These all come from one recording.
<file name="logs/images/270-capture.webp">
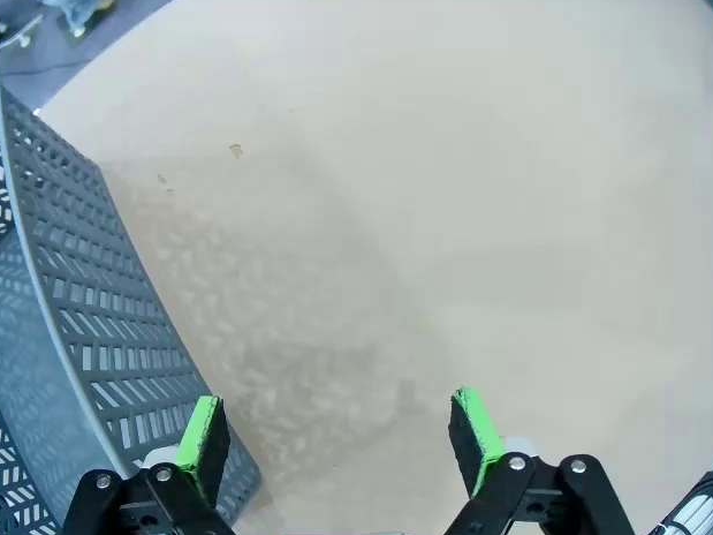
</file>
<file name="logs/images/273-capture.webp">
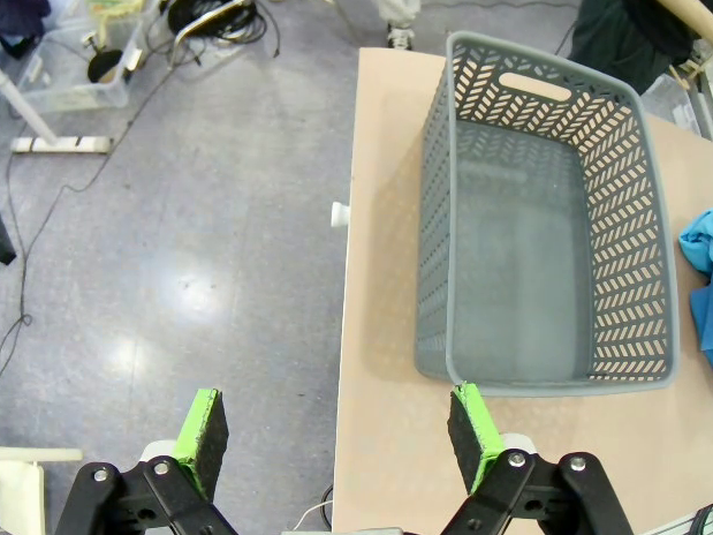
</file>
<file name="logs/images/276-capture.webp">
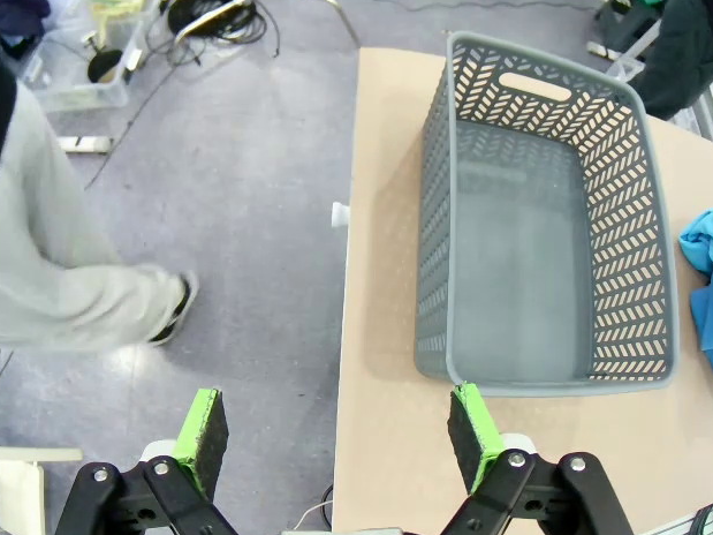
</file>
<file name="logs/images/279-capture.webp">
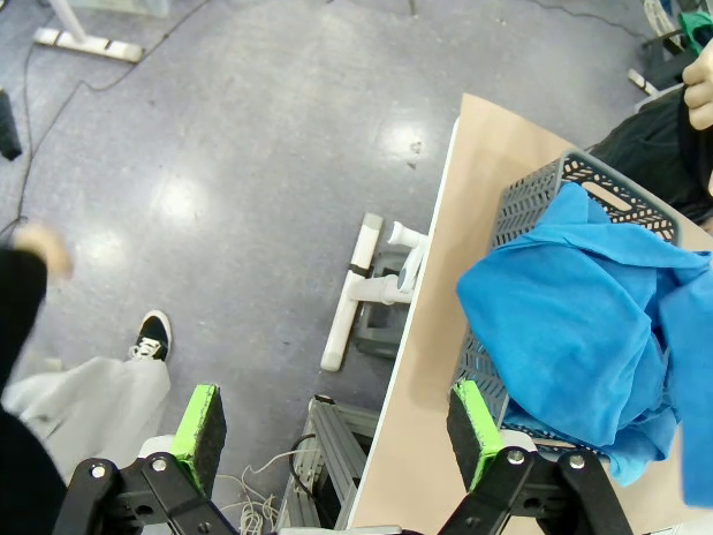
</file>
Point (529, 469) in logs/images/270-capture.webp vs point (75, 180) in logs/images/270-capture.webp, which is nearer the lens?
point (529, 469) in logs/images/270-capture.webp
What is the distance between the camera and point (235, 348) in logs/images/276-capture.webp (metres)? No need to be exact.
1.19
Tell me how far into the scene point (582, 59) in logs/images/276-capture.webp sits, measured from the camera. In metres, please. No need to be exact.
1.69
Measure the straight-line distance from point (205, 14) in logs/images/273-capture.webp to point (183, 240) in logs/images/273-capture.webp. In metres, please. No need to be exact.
0.89
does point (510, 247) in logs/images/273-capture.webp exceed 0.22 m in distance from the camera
Yes.
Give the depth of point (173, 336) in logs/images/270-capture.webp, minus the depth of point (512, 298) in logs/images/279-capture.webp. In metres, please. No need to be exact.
-0.09
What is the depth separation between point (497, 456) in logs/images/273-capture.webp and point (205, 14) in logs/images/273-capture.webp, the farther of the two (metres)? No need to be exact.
1.24
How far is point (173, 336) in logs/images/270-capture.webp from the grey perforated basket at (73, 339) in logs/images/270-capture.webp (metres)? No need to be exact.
0.11
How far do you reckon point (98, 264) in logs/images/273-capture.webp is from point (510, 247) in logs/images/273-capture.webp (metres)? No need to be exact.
1.29
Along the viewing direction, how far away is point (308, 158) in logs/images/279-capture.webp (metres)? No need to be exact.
1.31
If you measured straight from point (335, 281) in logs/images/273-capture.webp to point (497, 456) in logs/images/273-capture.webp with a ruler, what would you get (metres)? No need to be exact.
1.18
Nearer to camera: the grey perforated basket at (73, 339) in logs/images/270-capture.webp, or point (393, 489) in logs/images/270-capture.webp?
grey perforated basket at (73, 339) in logs/images/270-capture.webp
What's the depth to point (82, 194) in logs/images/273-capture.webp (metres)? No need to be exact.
1.26
